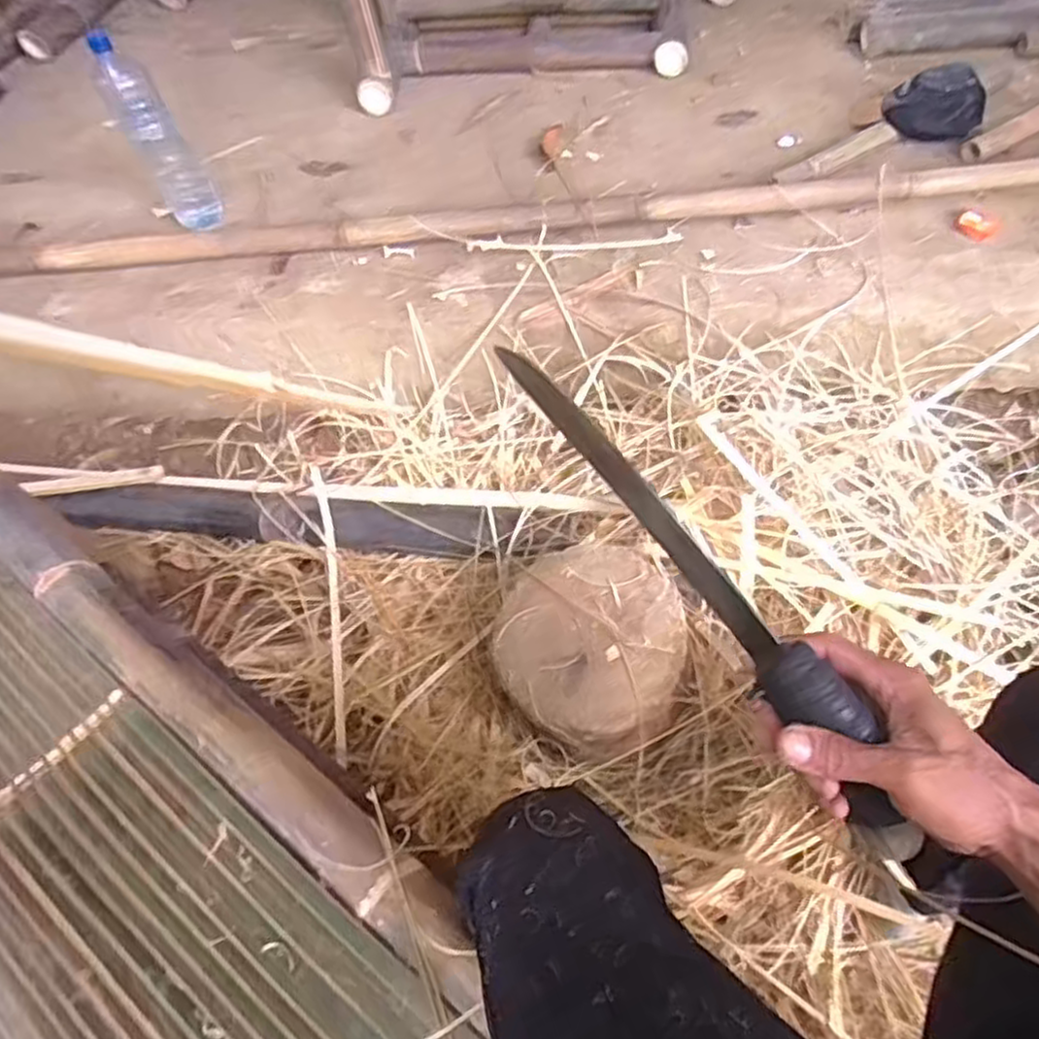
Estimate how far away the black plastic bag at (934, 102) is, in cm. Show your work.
Endpoints: (881, 103), (986, 103)
Actual size ≈ 19.5 cm
Size in the image = 986 - 881 = 105 px
Focal length ≈ 730 px
Depth = focal length × actual size / size in the image = 730 × 19.5 / 105 = 135.6 cm
